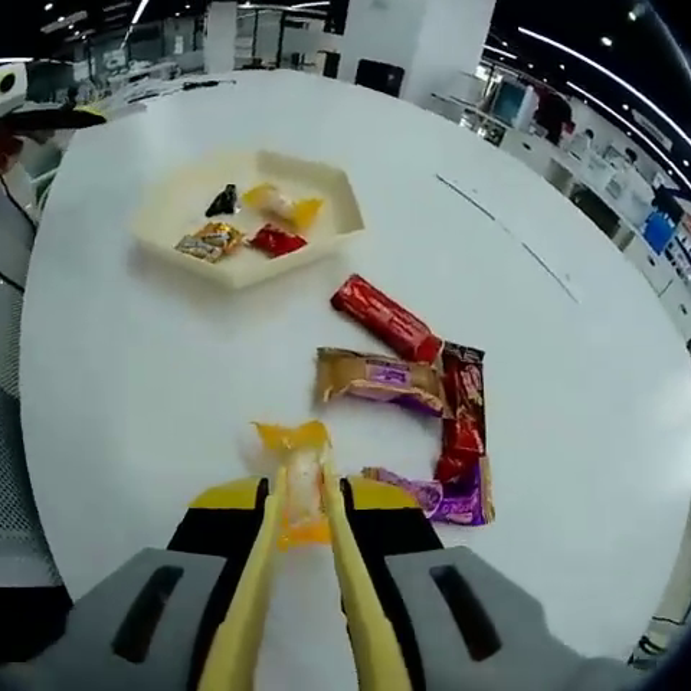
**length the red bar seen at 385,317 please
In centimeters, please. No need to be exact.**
8 centimeters

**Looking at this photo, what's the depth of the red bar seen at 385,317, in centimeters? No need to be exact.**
21 centimeters

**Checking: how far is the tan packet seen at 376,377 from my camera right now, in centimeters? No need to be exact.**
17 centimeters

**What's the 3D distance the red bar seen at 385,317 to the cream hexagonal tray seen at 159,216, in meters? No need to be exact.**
0.22 meters

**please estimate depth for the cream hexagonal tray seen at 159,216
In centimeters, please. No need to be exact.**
24 centimeters

